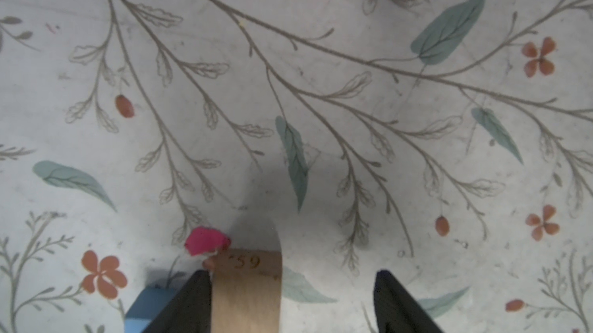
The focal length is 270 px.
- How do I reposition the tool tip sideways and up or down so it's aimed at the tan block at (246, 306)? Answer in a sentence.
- 0.015 m left and 0.004 m down should do it.
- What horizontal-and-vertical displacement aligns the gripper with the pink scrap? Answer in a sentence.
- Move 0.034 m left and 0.005 m up to align with the pink scrap.
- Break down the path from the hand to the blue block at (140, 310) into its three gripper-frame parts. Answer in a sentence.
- 0.054 m left, 0.009 m down and 0.004 m back to get there.
